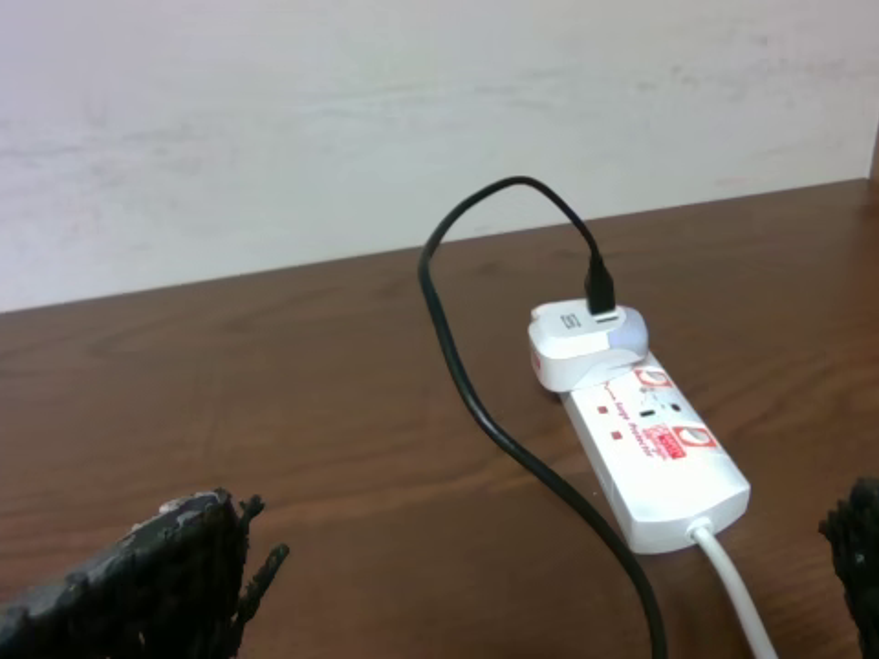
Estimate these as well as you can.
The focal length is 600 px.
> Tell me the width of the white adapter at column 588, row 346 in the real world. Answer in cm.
6.8
